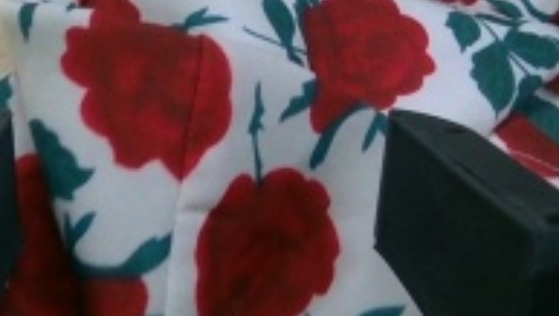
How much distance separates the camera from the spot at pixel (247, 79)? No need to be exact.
around 11cm
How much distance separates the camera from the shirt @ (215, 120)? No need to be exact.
around 11cm
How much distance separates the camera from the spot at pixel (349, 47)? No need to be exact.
around 15cm
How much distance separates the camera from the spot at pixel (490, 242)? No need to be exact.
around 8cm
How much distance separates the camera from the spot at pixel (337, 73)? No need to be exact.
around 14cm
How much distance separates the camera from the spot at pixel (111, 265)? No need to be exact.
around 10cm
